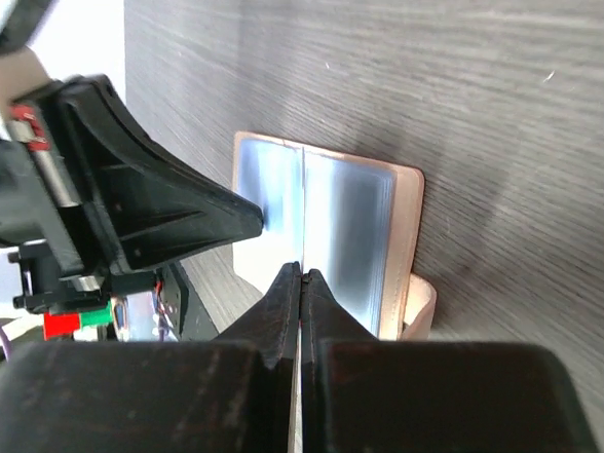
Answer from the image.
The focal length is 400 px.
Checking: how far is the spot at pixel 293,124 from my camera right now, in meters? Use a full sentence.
The spot at pixel 293,124 is at a depth of 0.222m.
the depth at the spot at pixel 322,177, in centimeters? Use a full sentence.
Seen from the camera, the spot at pixel 322,177 lies at a depth of 19.6cm.
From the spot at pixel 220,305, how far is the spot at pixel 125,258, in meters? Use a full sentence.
The straight-line distance between the spot at pixel 220,305 and the spot at pixel 125,258 is 0.153m.
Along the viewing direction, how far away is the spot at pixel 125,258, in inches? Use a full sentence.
From the viewpoint of this photo, the spot at pixel 125,258 is 8.6in away.
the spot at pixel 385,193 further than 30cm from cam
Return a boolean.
false
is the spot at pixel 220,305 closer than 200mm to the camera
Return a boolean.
false
